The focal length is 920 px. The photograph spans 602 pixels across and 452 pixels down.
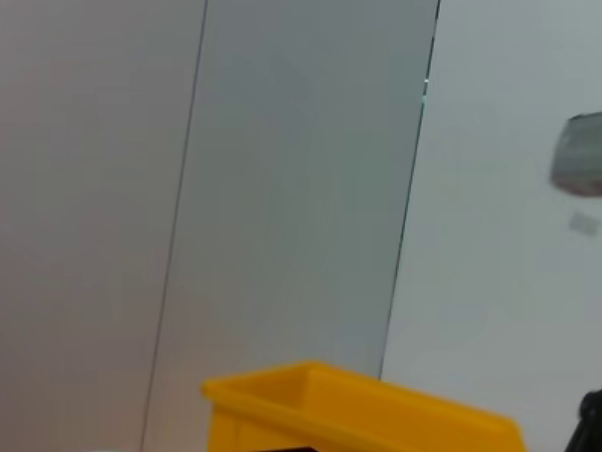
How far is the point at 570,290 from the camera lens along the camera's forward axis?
0.958 meters

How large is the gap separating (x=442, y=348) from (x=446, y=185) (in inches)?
7.13

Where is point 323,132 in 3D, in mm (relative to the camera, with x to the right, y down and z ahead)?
(21, -87, 853)

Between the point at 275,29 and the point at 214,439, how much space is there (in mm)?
330

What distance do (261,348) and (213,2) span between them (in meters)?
0.312

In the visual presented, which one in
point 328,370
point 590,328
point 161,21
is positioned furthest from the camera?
point 590,328

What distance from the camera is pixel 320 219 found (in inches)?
34.50

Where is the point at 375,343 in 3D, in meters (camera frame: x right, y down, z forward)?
(0.083, 0.132, 1.037)

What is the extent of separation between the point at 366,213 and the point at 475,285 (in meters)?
0.155

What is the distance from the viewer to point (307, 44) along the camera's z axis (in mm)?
803

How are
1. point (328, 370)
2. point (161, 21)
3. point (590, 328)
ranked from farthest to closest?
point (590, 328) → point (328, 370) → point (161, 21)

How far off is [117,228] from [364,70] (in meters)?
0.360

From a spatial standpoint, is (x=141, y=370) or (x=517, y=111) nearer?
(x=141, y=370)

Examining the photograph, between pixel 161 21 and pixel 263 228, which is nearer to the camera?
pixel 161 21

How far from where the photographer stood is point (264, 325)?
32.39 inches

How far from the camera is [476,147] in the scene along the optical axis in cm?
100.4

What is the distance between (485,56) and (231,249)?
40.7 cm

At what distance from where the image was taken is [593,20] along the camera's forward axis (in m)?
0.942

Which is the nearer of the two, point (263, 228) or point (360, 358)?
point (263, 228)

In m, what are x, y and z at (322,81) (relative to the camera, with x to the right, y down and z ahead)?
(0.019, -0.132, 0.834)

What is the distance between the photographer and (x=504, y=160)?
99.1cm

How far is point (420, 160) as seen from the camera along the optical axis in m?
1.036

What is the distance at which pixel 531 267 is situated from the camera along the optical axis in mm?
978
